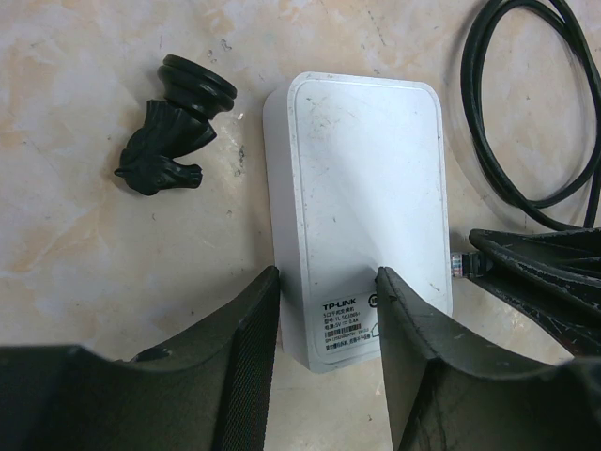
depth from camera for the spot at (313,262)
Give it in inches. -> 5.4
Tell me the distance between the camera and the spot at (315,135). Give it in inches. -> 5.3
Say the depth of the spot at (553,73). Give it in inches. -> 9.2
